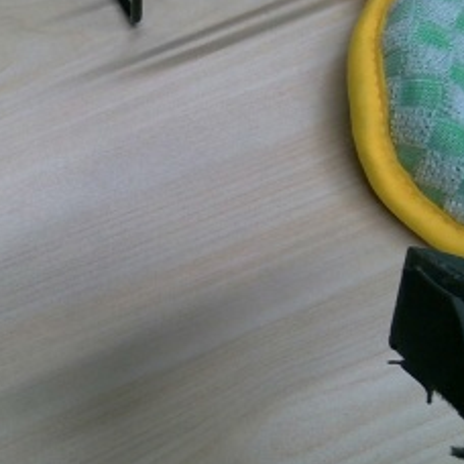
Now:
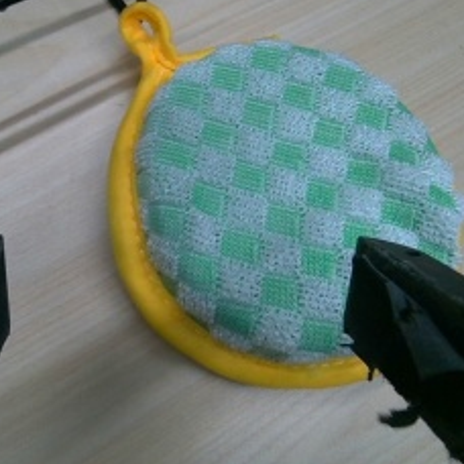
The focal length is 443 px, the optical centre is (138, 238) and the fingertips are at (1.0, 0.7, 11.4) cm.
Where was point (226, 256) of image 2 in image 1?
out of view
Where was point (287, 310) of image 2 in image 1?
out of view
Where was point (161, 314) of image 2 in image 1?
[396, 185]
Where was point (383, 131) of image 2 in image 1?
out of view
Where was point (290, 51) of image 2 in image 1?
out of view
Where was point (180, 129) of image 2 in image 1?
[436, 15]
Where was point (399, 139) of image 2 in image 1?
out of view
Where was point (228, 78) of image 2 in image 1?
out of view
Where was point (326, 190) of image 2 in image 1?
out of view
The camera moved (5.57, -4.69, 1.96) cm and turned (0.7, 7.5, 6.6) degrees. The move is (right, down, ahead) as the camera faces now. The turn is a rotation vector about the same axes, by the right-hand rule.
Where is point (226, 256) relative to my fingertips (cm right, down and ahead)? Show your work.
In image 1: out of view, so can't triangulate
Depth by eye ≈ 12.5 cm
Right of the camera = (x - centre x) × depth / focal length = (226 - 138) × 12.5 / 443 = 2.5 cm
Down from the camera = (y - centre y) × depth / focal length = (256 - 238) × 12.5 / 443 = 0.5 cm
From the fingertips = (right, down, depth) - fingertips = (2.5, 0.5, 12.5) - (1.0, 0.7, 11.4) = (1.5, -0.2, 1.1) cm
Between the fingers? maybe
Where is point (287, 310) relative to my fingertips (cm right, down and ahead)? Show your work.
In image 1: out of view, so can't triangulate
Depth by eye ≈ 12.2 cm
Right of the camera = (x - centre x) × depth / focal length = (287 - 138) × 12.2 / 443 = 4.1 cm
Down from the camera = (y - centre y) × depth / focal length = (310 - 238) × 12.2 / 443 = 2.0 cm
From the fingertips = (right, down, depth) - fingertips = (4.1, 2.0, 12.2) - (1.0, 0.7, 11.4) = (3.1, 1.3, 0.8) cm
Between the fingers? maybe
